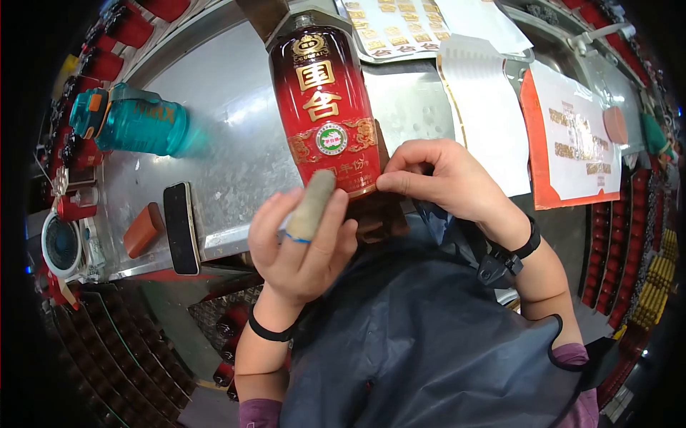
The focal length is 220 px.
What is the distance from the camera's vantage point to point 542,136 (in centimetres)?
26.9

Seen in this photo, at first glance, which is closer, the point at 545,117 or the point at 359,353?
the point at 359,353

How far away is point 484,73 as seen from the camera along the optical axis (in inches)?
10.19

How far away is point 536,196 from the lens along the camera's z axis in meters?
0.281

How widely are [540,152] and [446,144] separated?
25.3 cm

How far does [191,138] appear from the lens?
27.1cm

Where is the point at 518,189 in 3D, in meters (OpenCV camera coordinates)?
(0.244, -0.042, 0.275)

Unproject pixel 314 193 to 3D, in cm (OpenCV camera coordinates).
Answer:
(-3.5, -1.7, 16.2)

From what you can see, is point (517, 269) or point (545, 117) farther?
point (545, 117)

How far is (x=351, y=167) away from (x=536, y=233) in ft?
0.691

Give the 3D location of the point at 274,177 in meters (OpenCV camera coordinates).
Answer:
(-0.117, -0.053, 0.280)

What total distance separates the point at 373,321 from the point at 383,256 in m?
0.146

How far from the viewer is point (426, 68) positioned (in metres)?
0.264

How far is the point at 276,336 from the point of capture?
0.802 ft

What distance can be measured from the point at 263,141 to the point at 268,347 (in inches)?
11.35

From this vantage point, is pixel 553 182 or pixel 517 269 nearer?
pixel 517 269

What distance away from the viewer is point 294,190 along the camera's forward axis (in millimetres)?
166

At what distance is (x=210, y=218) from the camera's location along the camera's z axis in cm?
28.7

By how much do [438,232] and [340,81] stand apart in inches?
6.46

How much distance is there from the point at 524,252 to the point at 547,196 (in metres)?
0.195

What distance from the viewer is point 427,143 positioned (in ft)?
0.613
